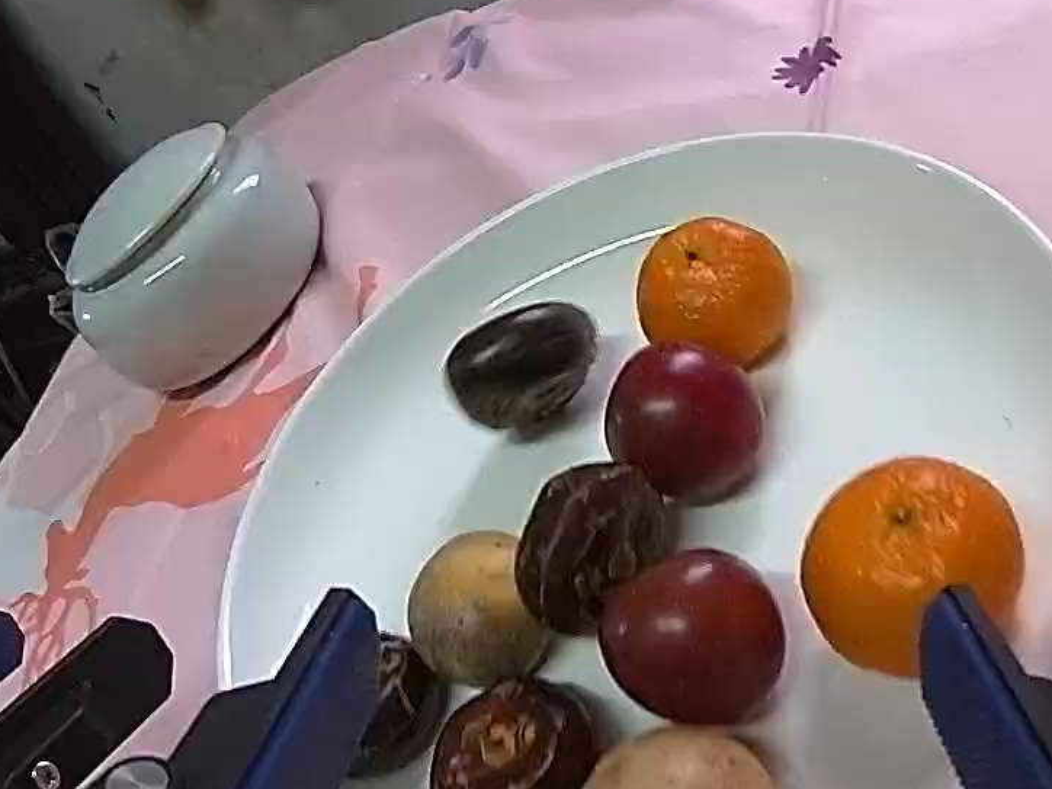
Moving sideways, through which edge could the white plate near [943, 334] leave the frame after the shorter trip: left or right?
Answer:
right
From the camera's own point of view, is the dark round fruit near [693, 637] toward its right or left?
Answer:
right
Moving sideways at a steady speed, the dark round fruit near [693, 637] would exit the picture quickest by heading which way, left or right?
Answer:
right
